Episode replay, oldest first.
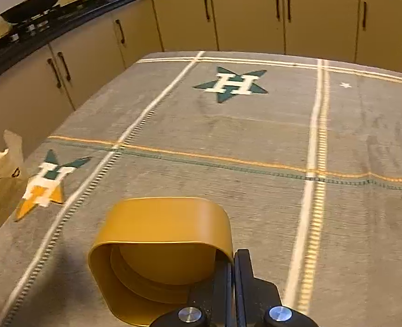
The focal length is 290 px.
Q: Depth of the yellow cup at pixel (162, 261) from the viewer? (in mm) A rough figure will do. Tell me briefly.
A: Roughly 125 mm from the viewpoint.
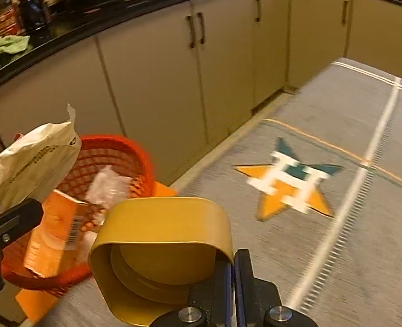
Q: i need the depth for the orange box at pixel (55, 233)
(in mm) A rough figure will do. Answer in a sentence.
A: I'd say 281 mm.
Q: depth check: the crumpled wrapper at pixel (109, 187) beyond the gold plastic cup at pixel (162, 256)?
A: yes
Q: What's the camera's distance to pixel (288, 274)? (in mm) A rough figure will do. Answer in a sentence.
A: The depth is 193 mm.
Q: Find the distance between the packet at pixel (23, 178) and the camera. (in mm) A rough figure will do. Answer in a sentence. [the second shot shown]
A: The depth is 155 mm.
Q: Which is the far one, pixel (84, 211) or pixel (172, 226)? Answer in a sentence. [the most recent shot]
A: That would be pixel (84, 211).
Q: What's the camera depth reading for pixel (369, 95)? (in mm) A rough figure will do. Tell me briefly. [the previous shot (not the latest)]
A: About 324 mm from the camera.
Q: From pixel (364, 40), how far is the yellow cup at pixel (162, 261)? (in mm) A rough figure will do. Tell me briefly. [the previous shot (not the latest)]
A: roughly 1425 mm
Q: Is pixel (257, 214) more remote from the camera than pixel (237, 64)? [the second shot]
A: no
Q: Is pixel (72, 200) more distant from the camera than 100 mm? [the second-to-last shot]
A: yes
